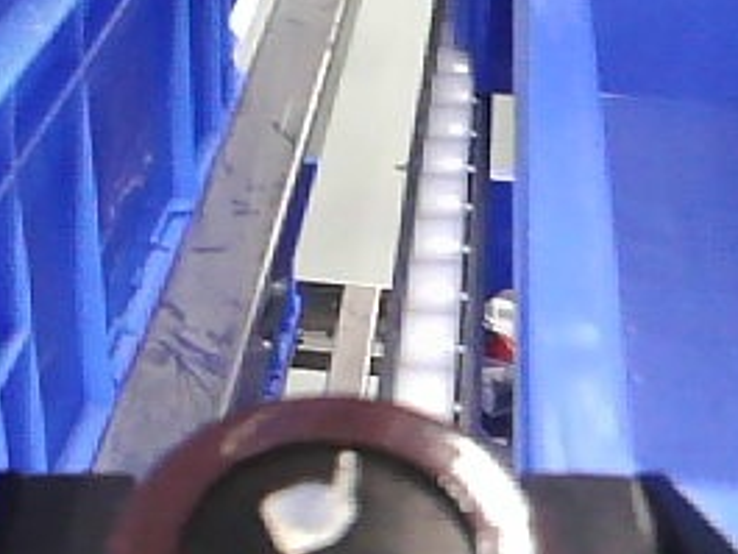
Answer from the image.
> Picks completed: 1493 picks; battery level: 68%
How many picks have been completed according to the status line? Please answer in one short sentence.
A total of 1493 picks have been completed.
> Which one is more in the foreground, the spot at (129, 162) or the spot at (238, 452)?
The spot at (238, 452)
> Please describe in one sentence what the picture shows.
The picture shows a close view of a long metal rail and a row of white roller-like segments running between blue plastic crates, with a dark reddish-brown ring-shaped part in the foreground.
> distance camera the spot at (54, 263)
~0.384 meters
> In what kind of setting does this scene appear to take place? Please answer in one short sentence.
The scene appears to be an industrial storage or handling area with metal rails and plastic containers.
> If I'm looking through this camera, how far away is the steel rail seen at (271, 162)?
~0.630 meters
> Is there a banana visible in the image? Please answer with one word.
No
